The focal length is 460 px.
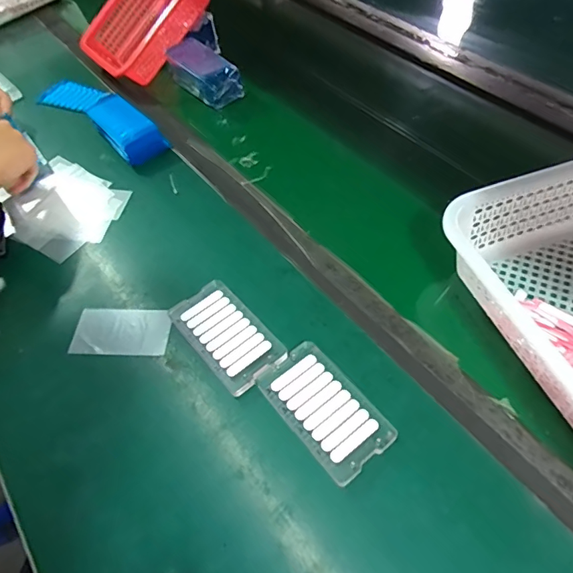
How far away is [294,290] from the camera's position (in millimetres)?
505

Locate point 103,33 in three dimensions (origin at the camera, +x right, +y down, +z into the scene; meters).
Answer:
(-0.314, -0.435, 0.791)

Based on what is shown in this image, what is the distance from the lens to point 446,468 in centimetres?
38.7

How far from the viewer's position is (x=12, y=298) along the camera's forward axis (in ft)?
1.74

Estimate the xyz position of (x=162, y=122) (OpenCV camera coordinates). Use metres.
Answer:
(-0.184, -0.243, 0.685)

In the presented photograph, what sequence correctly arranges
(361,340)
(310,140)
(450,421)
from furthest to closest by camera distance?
1. (310,140)
2. (361,340)
3. (450,421)

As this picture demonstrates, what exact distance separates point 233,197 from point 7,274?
28.5 centimetres

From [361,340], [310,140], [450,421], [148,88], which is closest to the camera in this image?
[450,421]

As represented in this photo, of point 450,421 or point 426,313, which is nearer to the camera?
point 450,421

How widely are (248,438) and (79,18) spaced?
118.3cm

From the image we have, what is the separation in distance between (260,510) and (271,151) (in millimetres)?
467

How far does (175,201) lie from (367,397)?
0.35 metres

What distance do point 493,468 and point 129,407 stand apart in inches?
12.91

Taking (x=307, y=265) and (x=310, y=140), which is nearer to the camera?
(x=307, y=265)

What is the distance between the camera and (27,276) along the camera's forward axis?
21.58 inches

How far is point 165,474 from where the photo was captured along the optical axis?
40.1cm

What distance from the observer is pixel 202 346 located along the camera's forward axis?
1.521 feet

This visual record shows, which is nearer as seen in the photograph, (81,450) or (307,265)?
(81,450)

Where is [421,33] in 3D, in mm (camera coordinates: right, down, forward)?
(249, -466, 850)

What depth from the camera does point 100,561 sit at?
0.37 metres

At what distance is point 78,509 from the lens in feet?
1.28

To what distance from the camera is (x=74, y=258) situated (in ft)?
1.84

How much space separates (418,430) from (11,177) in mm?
521
